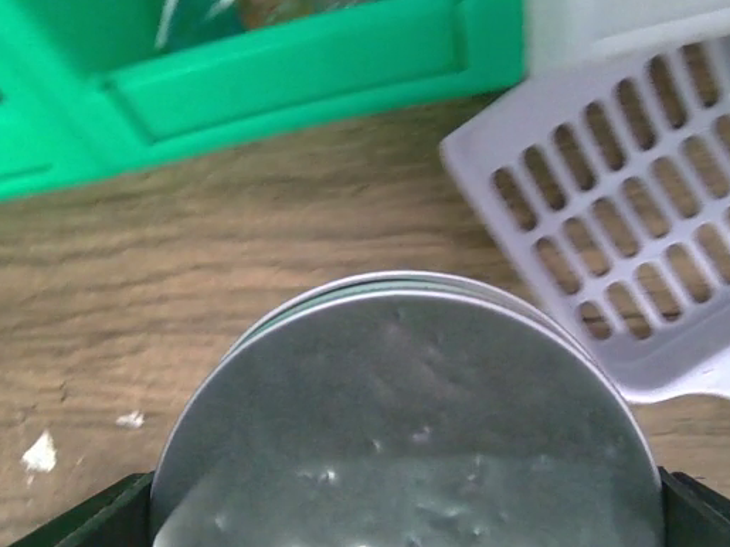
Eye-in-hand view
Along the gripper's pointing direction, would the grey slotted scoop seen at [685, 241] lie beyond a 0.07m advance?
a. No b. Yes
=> b
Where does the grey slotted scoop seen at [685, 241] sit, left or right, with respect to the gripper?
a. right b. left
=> a
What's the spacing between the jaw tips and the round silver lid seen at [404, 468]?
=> 1.8cm
